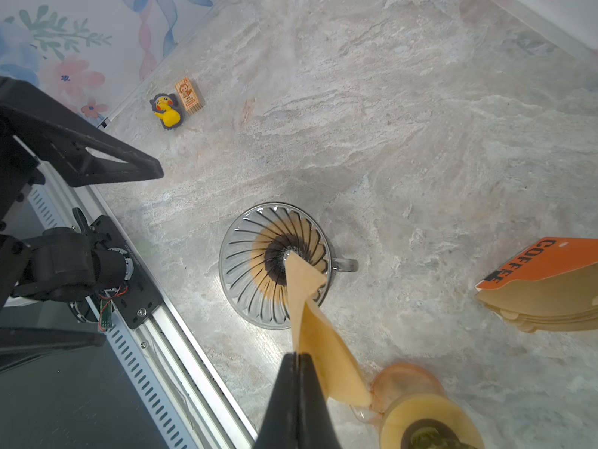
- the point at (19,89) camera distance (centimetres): 13.3
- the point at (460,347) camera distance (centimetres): 35.1
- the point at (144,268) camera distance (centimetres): 44.6
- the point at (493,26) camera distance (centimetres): 40.3
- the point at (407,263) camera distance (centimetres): 37.7
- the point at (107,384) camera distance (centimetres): 42.4
